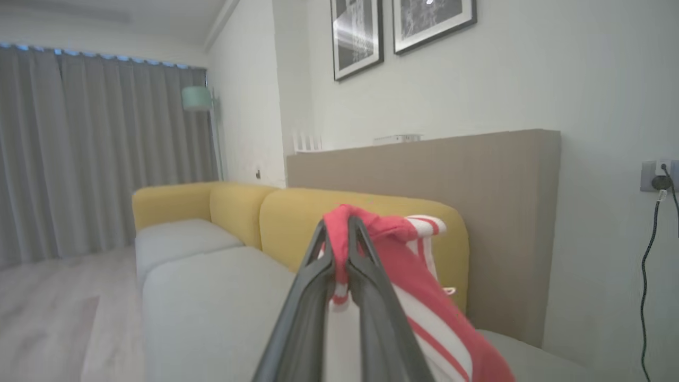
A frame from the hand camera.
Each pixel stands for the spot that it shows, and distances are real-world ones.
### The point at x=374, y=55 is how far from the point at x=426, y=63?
Roughly 33 centimetres.

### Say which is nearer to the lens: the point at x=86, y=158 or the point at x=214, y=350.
The point at x=214, y=350, by the look of it.

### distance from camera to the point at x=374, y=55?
142 centimetres or so.

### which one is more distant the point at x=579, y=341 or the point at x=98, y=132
I'd go with the point at x=98, y=132.

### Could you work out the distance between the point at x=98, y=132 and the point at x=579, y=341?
Straight line: 406 centimetres.

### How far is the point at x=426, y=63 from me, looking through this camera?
I'd say 122 centimetres.

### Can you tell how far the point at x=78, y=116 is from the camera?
About 255 centimetres.

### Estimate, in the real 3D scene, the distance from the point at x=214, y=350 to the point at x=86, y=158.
That's roughly 318 centimetres.

